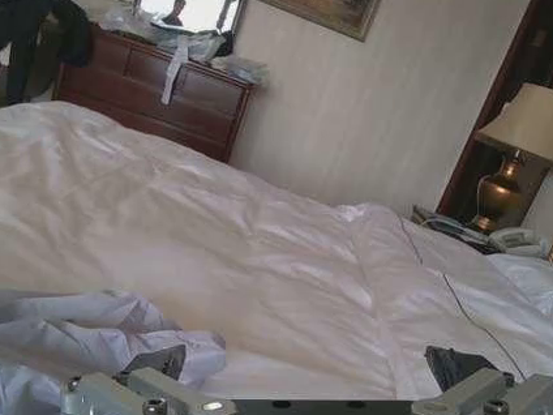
[request] Find the real distance, not the image one, between the surface at (31, 333) and the surface at (282, 261). [millimetres]
[reply] Estimated: 620mm.
[request] Find the real distance, not the image one, between the surface at (210, 80) and the surface at (446, 286). [millimetres]
[reply] Estimated: 2456mm.
[request] Find the real distance, not the image one, between the surface at (508, 34) and the surface at (308, 339). [millimetres]
[reply] Estimated: 3519mm.
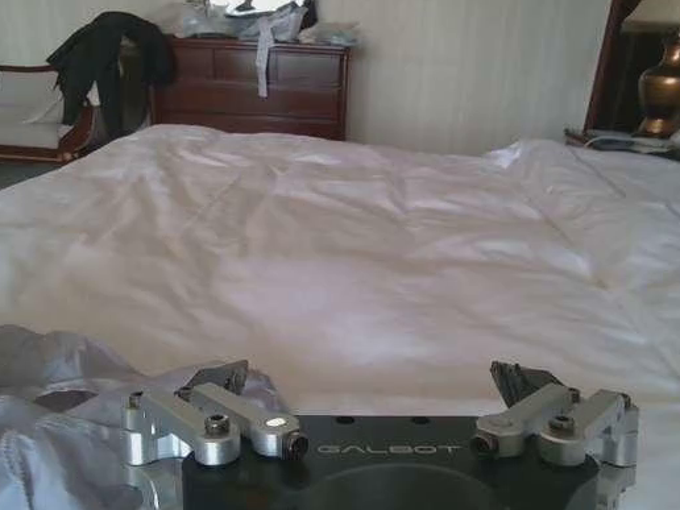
[request] Find the real distance, not the image one, between the shirt at (23, 461) and the surface at (340, 266). [millimetres]
[reply] Estimated: 457mm.
[request] Find the real distance, not the image one, between the surface at (475, 125) and the surface at (604, 322). [millimetres]
[reply] Estimated: 3066mm.
[request] Find the real distance, not the image one, between the surface at (42, 140) and the surface at (439, 268). [millimetres]
[reply] Estimated: 2880mm.
